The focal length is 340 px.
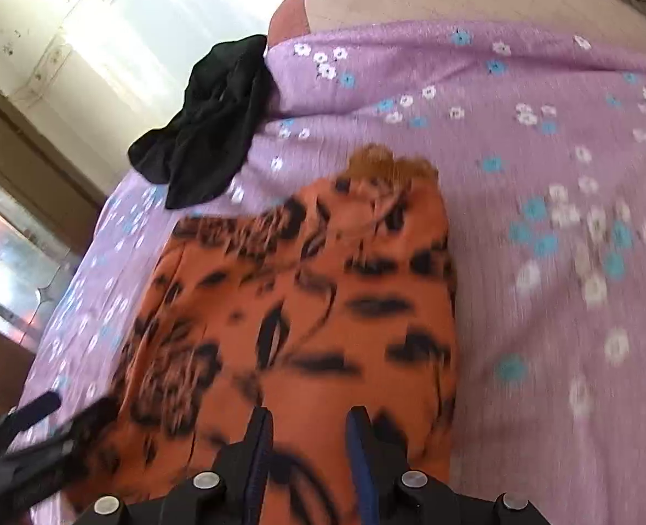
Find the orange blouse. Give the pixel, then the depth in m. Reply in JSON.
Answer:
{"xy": [300, 325], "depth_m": 0.158}

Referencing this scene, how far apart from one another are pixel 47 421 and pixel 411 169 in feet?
1.627

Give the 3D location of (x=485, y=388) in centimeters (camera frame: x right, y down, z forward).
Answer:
(8.4, 6.0, 14.7)

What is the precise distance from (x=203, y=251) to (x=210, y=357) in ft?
0.330

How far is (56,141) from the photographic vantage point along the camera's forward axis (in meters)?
0.792

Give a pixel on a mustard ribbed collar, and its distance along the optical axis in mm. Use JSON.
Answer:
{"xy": [382, 163], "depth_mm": 205}

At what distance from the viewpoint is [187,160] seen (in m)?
0.449

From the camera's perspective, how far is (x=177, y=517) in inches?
2.08

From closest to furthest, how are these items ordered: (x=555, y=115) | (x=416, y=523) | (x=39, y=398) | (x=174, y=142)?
(x=416, y=523), (x=39, y=398), (x=555, y=115), (x=174, y=142)

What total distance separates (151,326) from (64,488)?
12.8 cm

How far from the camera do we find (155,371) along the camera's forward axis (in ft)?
0.620

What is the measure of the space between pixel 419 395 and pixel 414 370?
1.1 cm

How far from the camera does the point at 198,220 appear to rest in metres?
0.282

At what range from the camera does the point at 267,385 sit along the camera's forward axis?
0.468 ft

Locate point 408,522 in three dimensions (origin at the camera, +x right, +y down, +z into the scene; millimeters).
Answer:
(21, 59, 58)

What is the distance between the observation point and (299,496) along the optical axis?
0.335 ft

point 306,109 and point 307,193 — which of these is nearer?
point 307,193

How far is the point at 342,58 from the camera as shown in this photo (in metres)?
0.394

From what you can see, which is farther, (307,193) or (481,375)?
(307,193)
